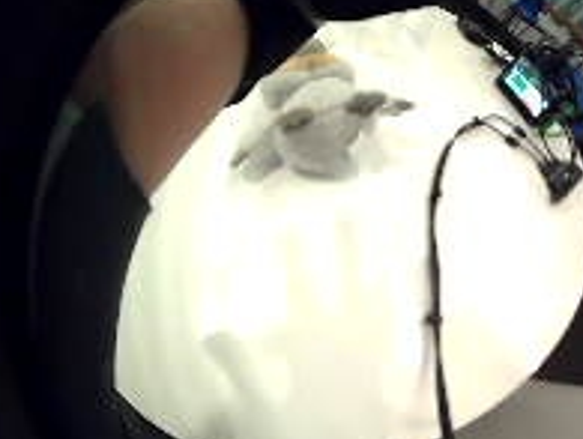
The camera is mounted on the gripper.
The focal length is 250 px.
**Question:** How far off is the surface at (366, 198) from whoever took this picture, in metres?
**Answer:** 0.212 m

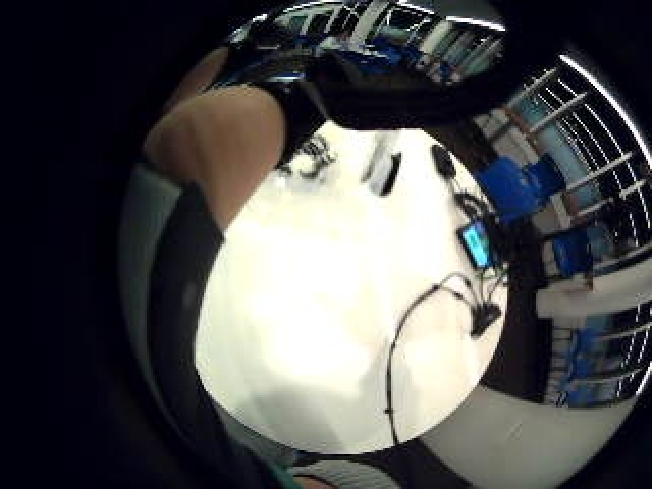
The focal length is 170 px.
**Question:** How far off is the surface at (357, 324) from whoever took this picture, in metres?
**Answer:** 0.255 m

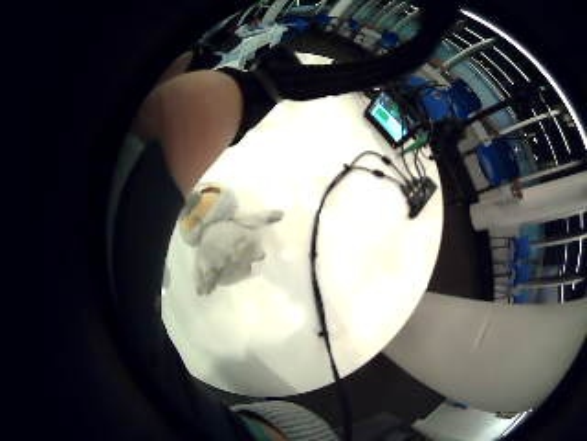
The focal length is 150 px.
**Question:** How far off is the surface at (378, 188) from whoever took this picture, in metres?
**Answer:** 0.290 m

